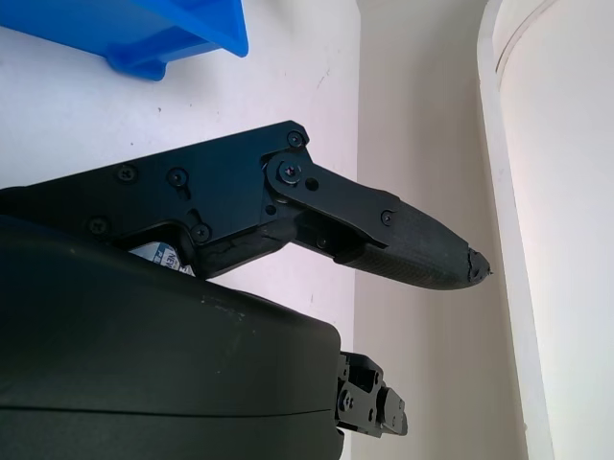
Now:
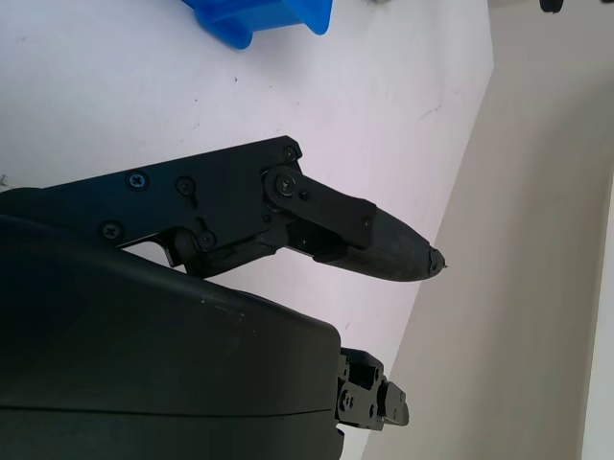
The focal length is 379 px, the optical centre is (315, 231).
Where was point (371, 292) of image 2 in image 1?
[319, 269]
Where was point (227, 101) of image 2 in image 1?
[159, 137]
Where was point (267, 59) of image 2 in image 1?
[181, 84]
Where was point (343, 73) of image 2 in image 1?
[247, 76]
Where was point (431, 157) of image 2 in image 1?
[333, 130]
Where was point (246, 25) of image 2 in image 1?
[161, 59]
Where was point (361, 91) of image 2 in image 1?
[265, 88]
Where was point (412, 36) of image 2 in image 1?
[291, 22]
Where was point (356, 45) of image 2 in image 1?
[250, 45]
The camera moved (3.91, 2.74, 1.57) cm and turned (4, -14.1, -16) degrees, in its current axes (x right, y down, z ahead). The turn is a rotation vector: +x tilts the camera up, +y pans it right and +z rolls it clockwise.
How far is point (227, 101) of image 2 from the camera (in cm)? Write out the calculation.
Same point in image 1: (159, 137)
Lens distortion: small
Without the rotation = (159, 137) rotated by (-4, 14.1, 16) degrees = (286, 145)
Parallax in x = 286 - 227 = 59 px
Pixels from centre = 286 - 315 = -29 px
Depth = (focal length * move right - pixels from centre * move ahead) / parallax = (379 * 3.91 - (-29) * 1.57) / 59 = (1481.89 - (-45.53)) / 59 = 1527.42 / 59 = 25.9 cm
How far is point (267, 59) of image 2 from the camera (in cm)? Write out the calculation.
Same point in image 1: (181, 84)
Lens distortion: small
Without the rotation = (181, 84) rotated by (-4, 14.1, 16) degrees = (319, 102)
Parallax in x = 319 - 267 = 52 px
Pixels from centre = 319 - 315 = 4 px
Depth = (focal length * move right - pixels from centre * move ahead) / parallax = (379 * 3.91 - 4 * 1.57) / 52 = (1481.89 - 6.28) / 52 = 1475.61 / 52 = 28.4 cm
